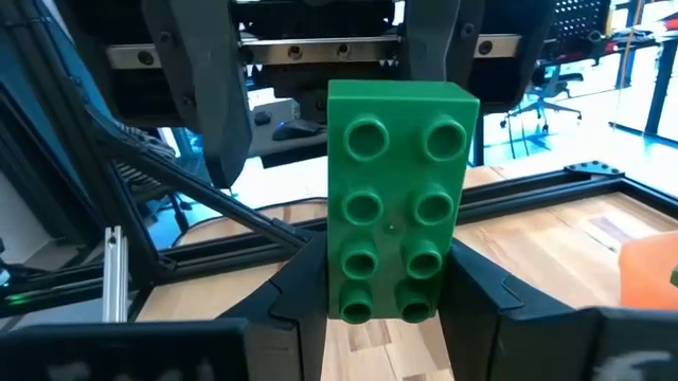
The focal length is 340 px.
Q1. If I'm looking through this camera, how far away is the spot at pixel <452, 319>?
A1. 8.2cm.

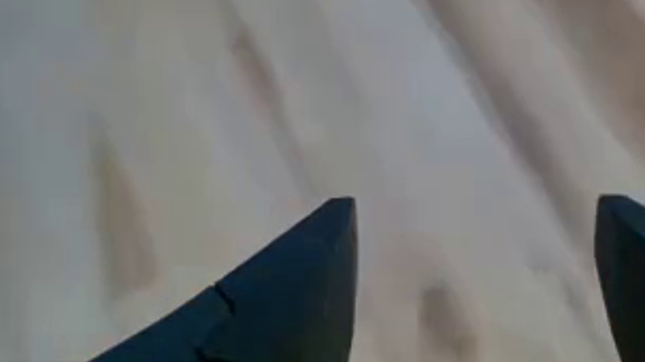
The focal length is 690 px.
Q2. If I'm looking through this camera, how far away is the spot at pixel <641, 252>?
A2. 8.3cm.

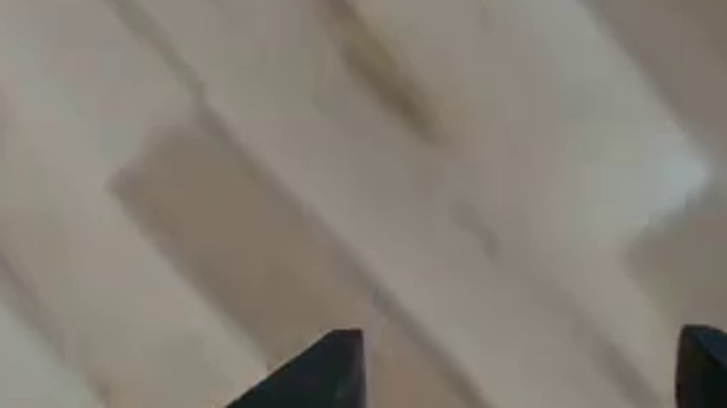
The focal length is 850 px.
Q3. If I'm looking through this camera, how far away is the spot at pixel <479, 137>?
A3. 21.8cm.

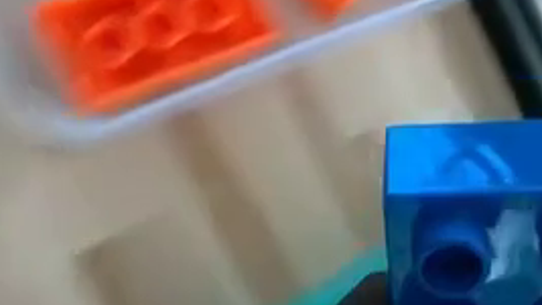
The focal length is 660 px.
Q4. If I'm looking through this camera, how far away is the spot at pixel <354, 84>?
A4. 25.7cm.

